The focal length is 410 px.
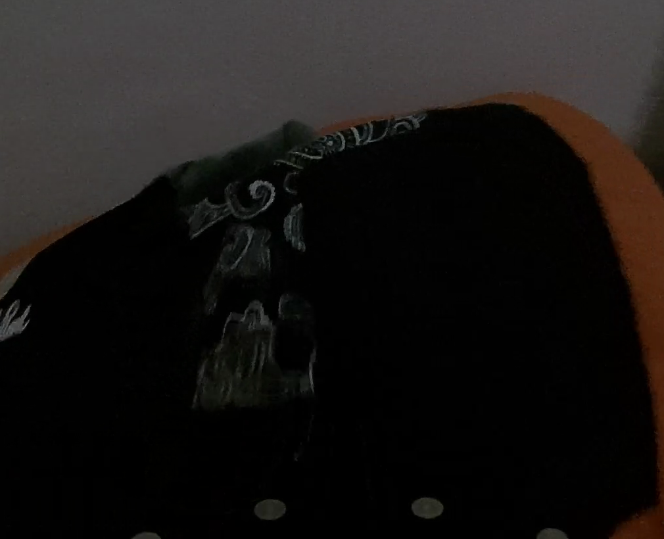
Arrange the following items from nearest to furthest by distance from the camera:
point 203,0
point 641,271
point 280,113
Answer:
point 641,271
point 203,0
point 280,113

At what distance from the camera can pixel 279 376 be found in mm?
172

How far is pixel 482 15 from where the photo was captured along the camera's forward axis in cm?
37.4

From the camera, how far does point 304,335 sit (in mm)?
179

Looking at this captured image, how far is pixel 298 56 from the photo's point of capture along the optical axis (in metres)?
0.410

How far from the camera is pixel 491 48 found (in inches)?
16.17

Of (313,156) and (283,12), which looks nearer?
(313,156)

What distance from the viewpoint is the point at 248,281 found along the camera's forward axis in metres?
0.202

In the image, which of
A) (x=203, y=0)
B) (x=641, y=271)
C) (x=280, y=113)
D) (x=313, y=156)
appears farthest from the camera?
(x=280, y=113)

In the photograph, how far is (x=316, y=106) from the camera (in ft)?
1.545

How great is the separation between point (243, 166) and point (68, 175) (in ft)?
1.295

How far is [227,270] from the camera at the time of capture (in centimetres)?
21.1

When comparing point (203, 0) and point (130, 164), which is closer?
point (203, 0)

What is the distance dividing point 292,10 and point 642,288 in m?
0.397

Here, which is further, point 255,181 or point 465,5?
point 465,5

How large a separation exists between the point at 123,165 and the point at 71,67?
0.164m

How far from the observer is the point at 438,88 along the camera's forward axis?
0.461 meters

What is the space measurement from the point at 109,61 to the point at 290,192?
0.335m

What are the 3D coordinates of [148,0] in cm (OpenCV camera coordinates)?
(-18.7, -28.4, 31.9)

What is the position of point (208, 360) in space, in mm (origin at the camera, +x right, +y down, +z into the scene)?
(-61, 43, 187)

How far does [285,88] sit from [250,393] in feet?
1.253

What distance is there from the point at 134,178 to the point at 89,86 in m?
0.158

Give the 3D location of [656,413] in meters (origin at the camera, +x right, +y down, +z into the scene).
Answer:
(0.144, 0.058, 0.128)
